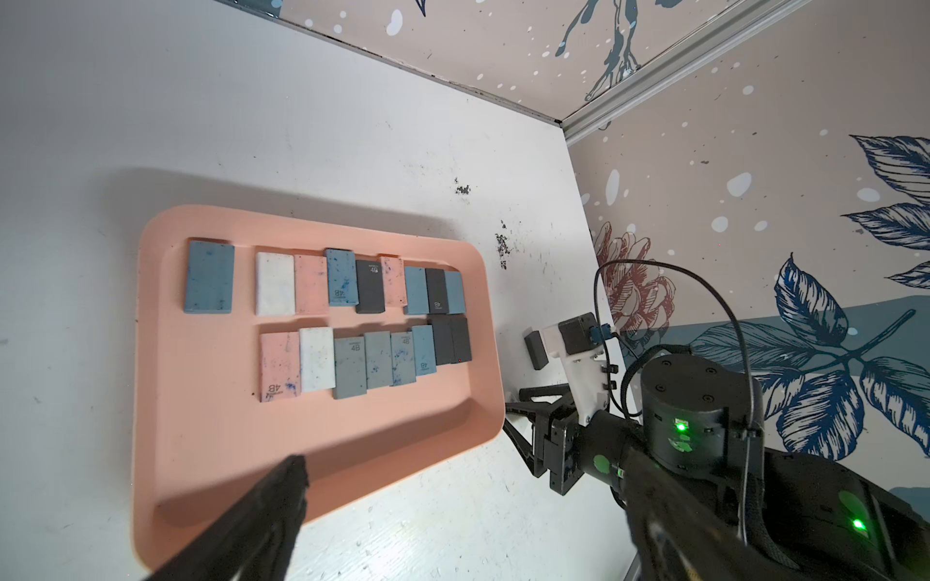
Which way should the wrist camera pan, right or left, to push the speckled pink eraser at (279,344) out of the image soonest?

right

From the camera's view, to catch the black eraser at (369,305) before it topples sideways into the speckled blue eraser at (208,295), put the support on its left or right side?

left

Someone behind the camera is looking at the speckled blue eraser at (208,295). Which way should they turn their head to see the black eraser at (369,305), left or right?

right

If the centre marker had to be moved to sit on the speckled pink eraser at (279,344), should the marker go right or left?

left

